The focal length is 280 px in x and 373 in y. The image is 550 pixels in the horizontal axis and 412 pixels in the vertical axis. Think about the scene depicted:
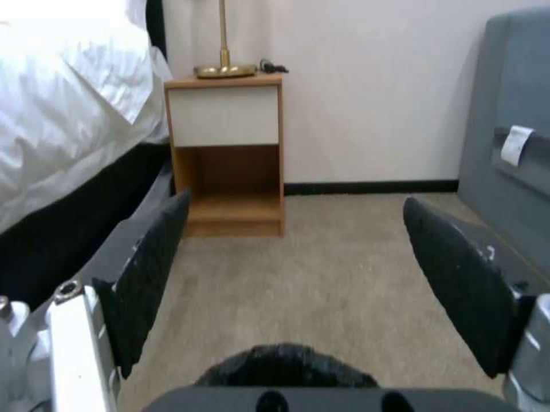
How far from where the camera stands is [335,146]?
127.8 centimetres

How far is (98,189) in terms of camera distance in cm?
64.4

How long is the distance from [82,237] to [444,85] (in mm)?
1365

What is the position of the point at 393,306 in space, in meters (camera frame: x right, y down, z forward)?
(0.330, 0.212, 0.770)

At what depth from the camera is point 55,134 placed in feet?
1.63

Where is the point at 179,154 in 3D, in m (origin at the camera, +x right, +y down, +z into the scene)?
(-0.344, -0.138, 1.011)

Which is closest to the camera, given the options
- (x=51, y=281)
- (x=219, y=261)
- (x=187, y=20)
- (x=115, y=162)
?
(x=51, y=281)

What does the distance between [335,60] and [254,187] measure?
21.18 inches

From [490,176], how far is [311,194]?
0.71 metres

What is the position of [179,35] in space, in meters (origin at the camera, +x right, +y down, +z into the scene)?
(-0.403, -0.539, 1.177)

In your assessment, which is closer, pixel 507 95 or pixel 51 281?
pixel 51 281

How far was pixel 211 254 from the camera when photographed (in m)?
0.98

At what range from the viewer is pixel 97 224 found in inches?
25.00

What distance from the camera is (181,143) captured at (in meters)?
0.96

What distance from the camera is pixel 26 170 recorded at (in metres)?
0.44

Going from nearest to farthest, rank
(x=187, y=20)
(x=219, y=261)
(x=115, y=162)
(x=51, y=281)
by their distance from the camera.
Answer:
(x=51, y=281) < (x=115, y=162) < (x=219, y=261) < (x=187, y=20)

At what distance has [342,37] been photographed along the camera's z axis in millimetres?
1163

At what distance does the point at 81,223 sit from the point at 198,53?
2.633 ft

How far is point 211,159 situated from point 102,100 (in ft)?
2.15

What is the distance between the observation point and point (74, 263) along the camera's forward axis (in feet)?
1.86

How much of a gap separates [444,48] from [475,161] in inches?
14.83

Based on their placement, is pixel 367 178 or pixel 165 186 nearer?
pixel 165 186

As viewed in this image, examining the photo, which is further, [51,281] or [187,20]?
[187,20]
